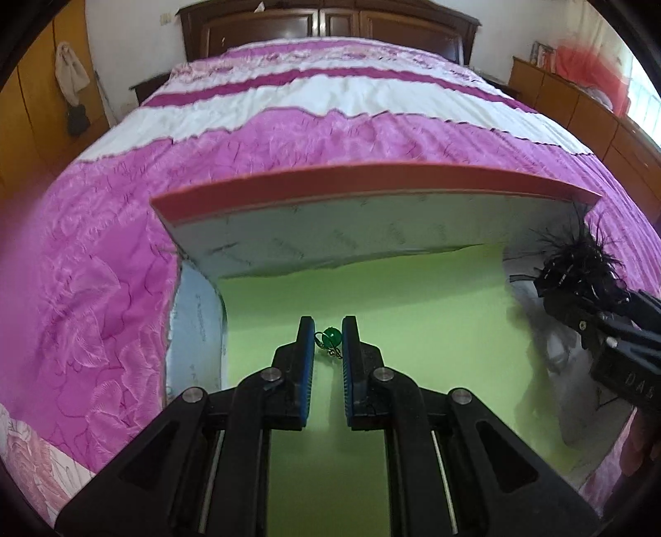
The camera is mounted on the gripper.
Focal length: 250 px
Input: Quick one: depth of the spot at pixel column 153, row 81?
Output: 961mm.
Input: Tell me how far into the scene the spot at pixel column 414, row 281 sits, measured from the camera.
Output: 145mm.
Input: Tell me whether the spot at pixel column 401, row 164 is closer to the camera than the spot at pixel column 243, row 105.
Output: Yes.
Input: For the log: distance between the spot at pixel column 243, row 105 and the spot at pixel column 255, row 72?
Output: 420mm.
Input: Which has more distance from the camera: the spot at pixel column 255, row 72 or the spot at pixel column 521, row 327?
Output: The spot at pixel column 255, row 72.
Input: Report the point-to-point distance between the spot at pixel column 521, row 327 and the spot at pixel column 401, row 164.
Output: 139mm.
